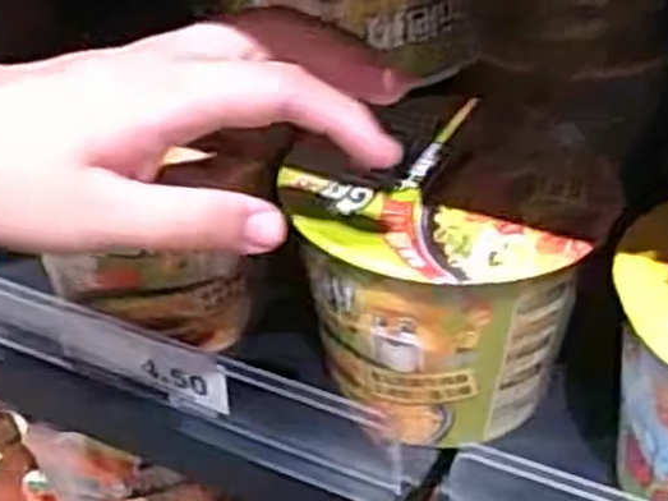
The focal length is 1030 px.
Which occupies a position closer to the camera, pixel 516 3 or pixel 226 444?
pixel 226 444

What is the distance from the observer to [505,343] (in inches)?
15.60

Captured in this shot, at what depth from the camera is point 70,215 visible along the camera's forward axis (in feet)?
1.082

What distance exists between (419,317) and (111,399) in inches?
6.68

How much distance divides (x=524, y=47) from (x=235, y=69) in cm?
21.2

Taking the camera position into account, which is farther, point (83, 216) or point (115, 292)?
point (115, 292)

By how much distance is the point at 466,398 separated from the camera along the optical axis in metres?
0.418

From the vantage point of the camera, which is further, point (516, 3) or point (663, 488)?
point (516, 3)

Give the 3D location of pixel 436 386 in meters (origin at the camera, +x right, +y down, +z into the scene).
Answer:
(0.041, 0.055, 0.413)

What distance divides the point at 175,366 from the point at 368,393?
0.087 m

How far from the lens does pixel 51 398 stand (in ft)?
1.612

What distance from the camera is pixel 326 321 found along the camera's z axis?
0.427 m

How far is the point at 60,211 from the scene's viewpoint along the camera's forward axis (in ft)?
1.081

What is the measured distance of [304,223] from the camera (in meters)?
0.396

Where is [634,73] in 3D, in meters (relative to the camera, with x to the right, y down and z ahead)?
(0.143, -0.084, 0.489)

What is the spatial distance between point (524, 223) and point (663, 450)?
9.8 cm

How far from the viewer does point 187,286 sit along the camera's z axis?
1.503 ft

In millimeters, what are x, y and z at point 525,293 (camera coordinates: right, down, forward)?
(71, 16, 378)

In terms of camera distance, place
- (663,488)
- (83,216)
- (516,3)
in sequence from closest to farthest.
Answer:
(83,216) < (663,488) < (516,3)

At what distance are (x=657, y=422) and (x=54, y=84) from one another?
23.7cm

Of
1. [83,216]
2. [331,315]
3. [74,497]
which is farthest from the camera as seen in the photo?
[74,497]

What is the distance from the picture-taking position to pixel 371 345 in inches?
16.14
